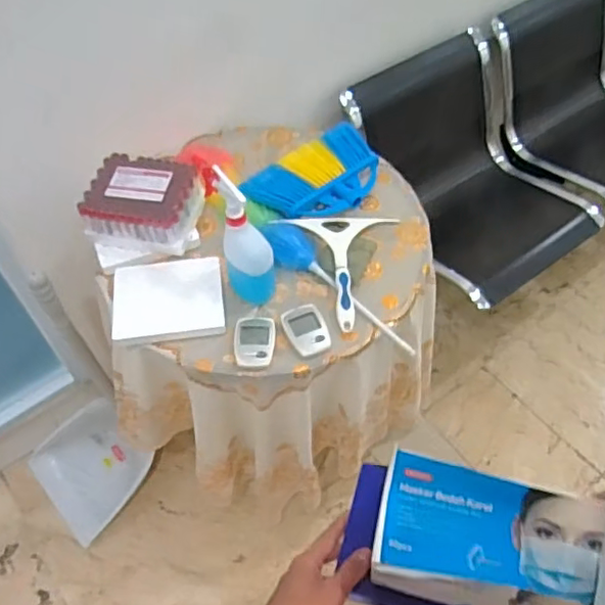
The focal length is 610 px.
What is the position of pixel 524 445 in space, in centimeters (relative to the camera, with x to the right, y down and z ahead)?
(56.9, 36.5, 156.5)

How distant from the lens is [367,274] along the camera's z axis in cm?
103.1

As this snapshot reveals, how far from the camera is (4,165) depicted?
3.698 ft

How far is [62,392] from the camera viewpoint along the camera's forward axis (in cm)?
171.5

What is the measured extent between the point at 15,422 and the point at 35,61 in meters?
1.005

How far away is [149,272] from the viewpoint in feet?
3.359

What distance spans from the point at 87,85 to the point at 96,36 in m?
0.093

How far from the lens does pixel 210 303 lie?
0.991 m

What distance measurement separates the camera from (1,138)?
111.0cm

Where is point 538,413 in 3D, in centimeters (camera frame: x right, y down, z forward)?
(62.3, 29.3, 161.7)

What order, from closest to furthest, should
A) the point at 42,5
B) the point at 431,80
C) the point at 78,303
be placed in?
the point at 42,5 → the point at 78,303 → the point at 431,80

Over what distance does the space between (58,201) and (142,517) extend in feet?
2.594

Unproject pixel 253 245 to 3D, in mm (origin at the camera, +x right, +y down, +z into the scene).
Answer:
(-73, -85, 918)

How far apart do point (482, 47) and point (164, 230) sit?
1021 millimetres

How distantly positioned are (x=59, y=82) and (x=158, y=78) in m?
0.199

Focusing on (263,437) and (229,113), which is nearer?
(263,437)

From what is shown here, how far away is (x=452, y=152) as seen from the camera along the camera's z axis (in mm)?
1617

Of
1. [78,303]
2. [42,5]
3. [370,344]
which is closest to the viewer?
[370,344]

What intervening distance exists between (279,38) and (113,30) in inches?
13.31

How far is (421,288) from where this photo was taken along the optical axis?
1.028m

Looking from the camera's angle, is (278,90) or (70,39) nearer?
(70,39)

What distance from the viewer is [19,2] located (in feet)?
3.505

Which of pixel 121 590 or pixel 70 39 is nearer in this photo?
pixel 70 39
